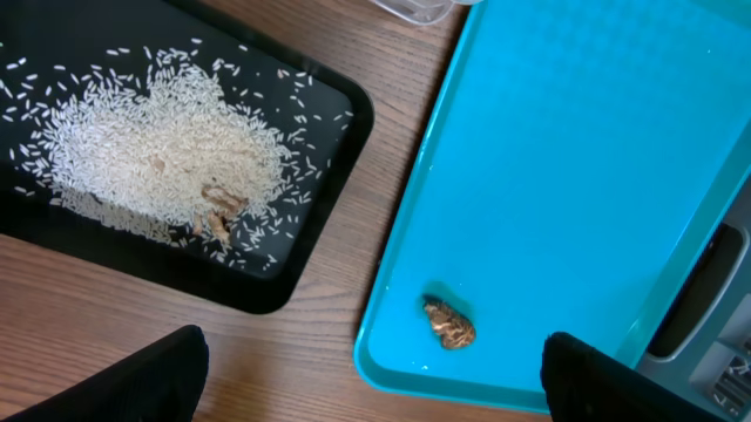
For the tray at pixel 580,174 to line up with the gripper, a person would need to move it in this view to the left.
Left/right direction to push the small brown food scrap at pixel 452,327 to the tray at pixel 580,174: right.
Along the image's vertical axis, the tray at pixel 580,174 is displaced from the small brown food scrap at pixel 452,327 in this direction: up.
